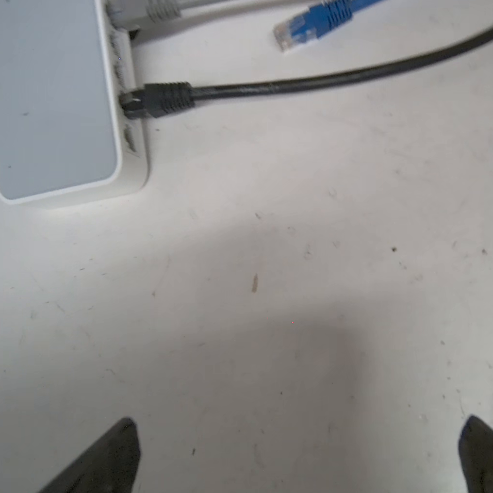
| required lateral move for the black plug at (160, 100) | left |
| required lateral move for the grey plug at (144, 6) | left |
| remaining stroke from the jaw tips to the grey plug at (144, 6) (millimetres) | 134 |
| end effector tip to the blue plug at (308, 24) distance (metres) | 0.18 |
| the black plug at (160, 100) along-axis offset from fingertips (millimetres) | 113 |
